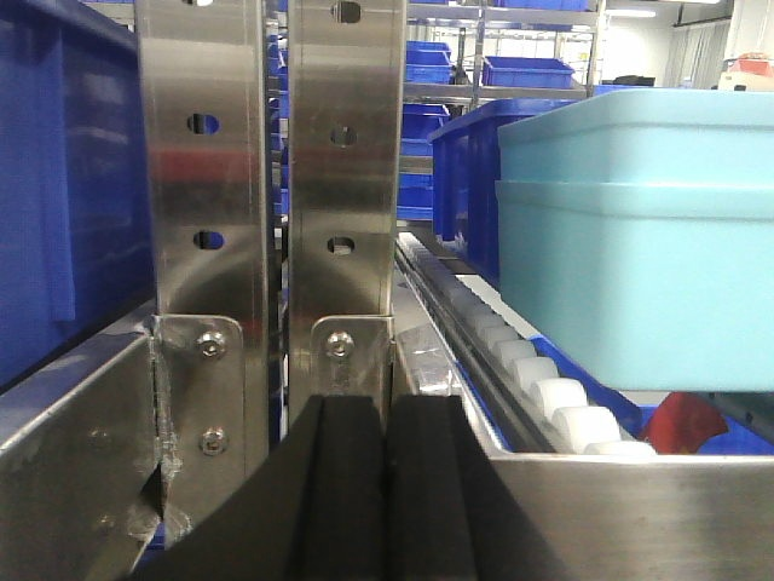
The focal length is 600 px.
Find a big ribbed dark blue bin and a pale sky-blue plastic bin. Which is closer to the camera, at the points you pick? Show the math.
Big ribbed dark blue bin: pixel (472, 170), depth ≈ 58.1 cm
Pale sky-blue plastic bin: pixel (646, 281), depth ≈ 27.5 cm
Comparison: 27.5 < 58.1
Closer to the camera: pale sky-blue plastic bin
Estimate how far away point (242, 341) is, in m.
0.26
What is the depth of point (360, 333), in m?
0.28
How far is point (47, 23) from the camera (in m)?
0.27
